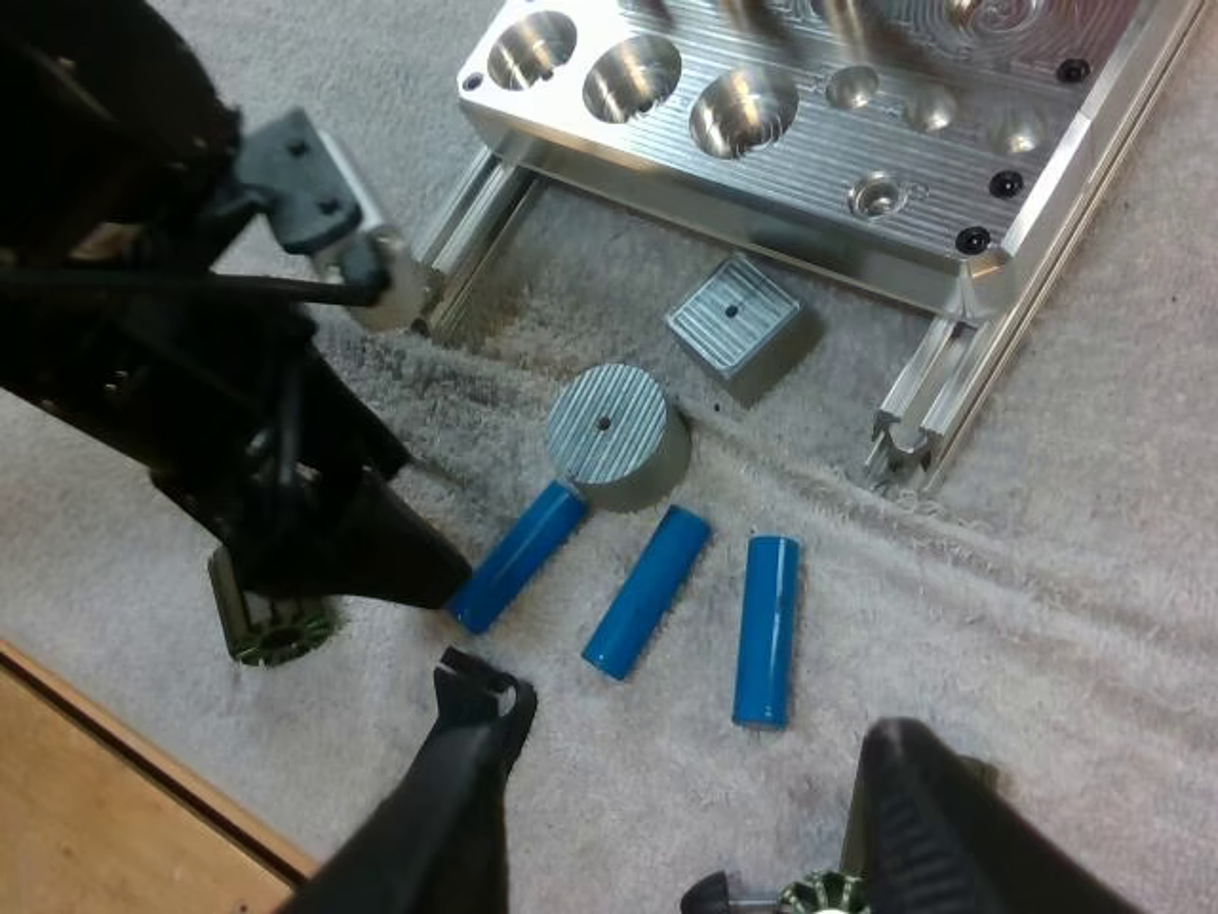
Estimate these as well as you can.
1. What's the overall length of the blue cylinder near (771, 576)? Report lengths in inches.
Approx. 2.5in
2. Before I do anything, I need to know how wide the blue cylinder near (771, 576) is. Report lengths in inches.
Approx. 0.7in
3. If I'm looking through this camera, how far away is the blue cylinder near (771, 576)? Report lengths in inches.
Approx. 15.6in
